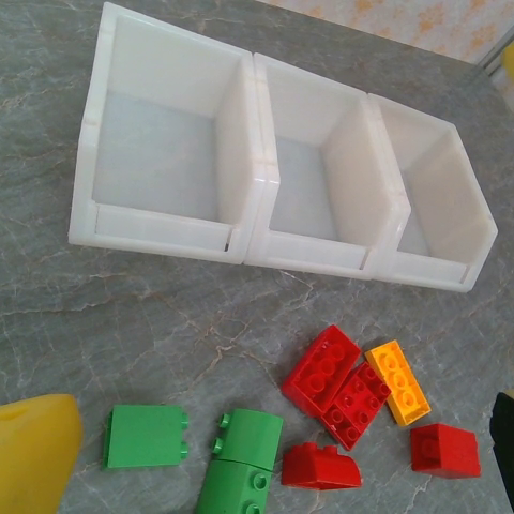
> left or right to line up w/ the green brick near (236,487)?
Left
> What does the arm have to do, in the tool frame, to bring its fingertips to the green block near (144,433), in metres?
0.076 m left, then 0.115 m down, then 0.095 m forward
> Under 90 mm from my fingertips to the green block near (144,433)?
No
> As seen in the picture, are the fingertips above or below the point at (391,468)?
Above
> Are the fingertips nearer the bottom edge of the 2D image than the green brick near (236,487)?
No
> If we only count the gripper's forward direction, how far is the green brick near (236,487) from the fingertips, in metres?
0.091 m
